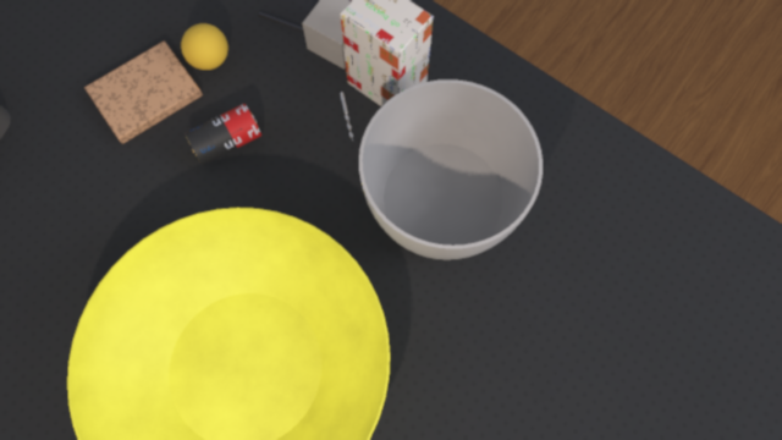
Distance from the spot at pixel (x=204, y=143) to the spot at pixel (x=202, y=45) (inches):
3.8
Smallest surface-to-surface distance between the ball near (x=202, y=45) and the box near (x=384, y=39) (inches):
4.6
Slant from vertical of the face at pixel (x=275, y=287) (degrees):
53
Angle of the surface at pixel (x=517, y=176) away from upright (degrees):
14
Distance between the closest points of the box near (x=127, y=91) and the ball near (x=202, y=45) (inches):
0.3
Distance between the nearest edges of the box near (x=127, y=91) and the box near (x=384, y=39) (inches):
5.6
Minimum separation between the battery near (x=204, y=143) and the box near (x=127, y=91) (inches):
1.4
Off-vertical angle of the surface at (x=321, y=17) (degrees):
90
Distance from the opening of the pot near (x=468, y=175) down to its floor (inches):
3.3
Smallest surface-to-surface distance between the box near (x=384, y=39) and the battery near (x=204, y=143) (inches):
3.8
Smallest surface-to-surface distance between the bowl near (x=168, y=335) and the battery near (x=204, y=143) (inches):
3.2
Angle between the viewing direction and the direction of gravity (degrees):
19
